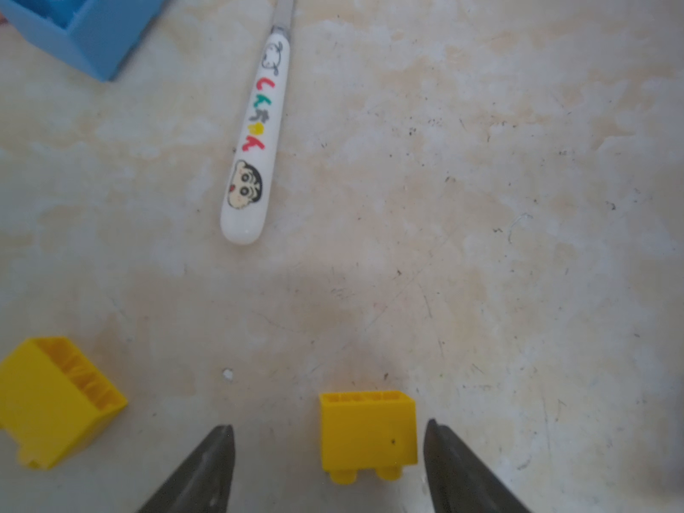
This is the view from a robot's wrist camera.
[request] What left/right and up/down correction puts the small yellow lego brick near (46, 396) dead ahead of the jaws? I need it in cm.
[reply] Getting the TCP in line with the small yellow lego brick near (46, 396) takes 9.9 cm left and 0.5 cm up.
